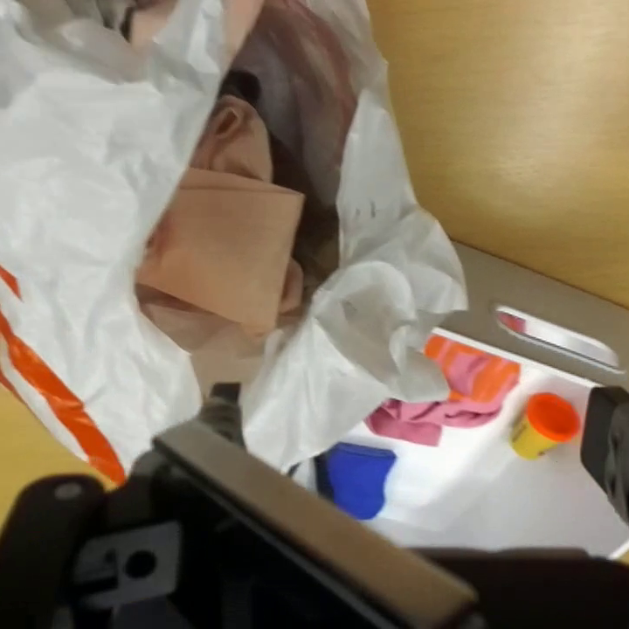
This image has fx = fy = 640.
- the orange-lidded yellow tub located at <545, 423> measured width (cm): 4.8
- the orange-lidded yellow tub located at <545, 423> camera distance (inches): 23.1
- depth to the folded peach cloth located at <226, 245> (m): 0.412
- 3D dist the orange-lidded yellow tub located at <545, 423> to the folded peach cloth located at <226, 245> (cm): 35.4
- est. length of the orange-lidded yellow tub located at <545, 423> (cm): 6.8
